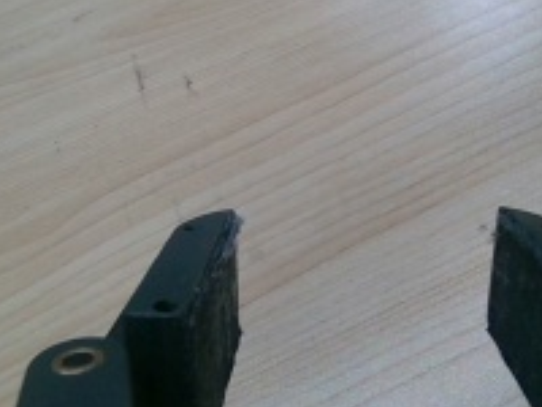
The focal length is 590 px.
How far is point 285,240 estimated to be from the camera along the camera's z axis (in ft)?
0.67

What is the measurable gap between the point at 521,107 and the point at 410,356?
0.10 metres

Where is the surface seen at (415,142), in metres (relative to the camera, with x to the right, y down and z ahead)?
(0.053, -0.022, 0.213)

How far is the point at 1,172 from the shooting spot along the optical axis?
26.4 centimetres

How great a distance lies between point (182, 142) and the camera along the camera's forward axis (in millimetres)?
246

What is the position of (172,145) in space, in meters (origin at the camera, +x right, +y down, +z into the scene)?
(-0.040, -0.024, 0.246)

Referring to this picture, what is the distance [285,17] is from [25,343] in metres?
0.18

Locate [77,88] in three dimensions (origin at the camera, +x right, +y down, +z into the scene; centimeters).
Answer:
(-9.2, -5.5, 28.7)

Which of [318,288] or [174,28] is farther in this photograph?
[174,28]

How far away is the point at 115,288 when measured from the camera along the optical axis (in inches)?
8.22

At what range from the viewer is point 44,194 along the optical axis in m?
0.25

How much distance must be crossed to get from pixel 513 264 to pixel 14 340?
0.573 ft

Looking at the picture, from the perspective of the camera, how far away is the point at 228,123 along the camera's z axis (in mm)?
245

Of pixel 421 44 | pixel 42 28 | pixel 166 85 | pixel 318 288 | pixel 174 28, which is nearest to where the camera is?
pixel 318 288

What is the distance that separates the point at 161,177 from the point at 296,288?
0.260 ft

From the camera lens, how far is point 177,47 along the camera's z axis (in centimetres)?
28.6

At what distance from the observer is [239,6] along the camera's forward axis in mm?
294

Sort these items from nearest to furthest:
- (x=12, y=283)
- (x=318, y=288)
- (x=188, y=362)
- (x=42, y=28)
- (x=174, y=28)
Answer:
(x=188, y=362) < (x=318, y=288) < (x=12, y=283) < (x=174, y=28) < (x=42, y=28)

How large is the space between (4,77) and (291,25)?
15.1cm

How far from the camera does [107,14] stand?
1.052 feet

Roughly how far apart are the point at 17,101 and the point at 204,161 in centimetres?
11.7

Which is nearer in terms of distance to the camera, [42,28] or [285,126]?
[285,126]

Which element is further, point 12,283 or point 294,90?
point 294,90
